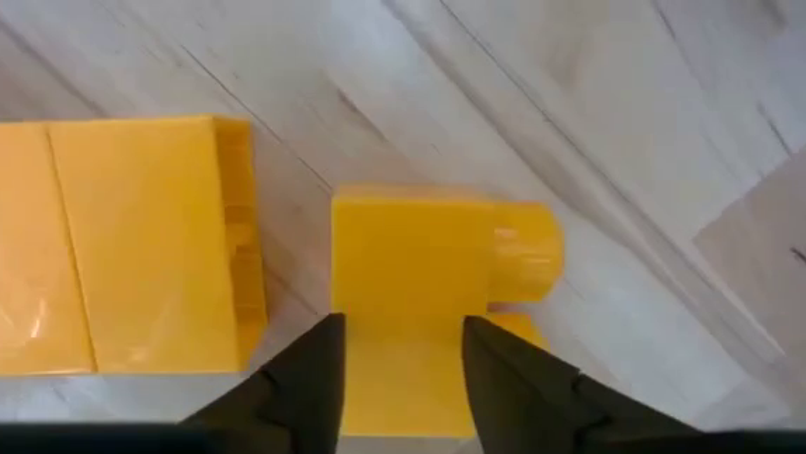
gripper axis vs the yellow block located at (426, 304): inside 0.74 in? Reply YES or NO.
YES

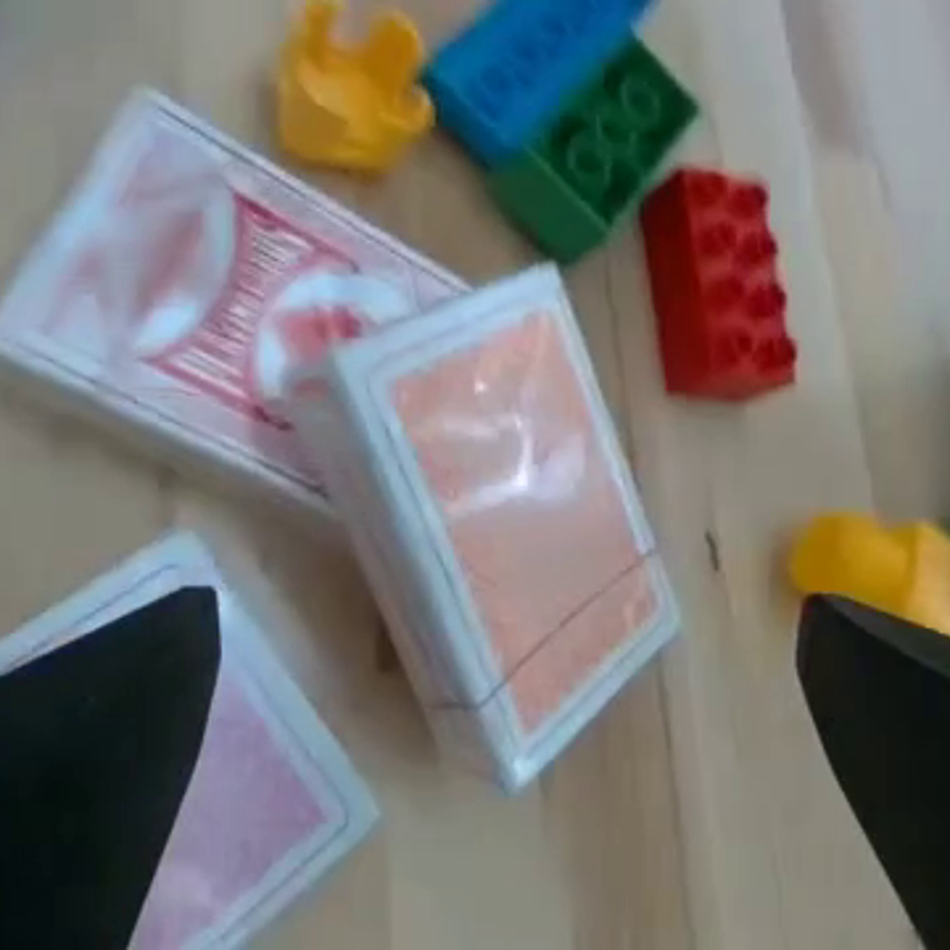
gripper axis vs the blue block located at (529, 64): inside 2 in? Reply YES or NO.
NO

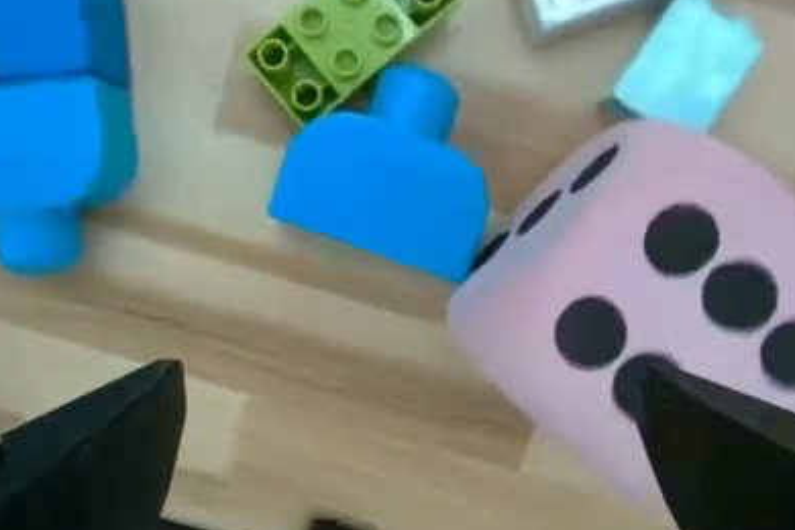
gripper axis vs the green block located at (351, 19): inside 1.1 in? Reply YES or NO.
NO

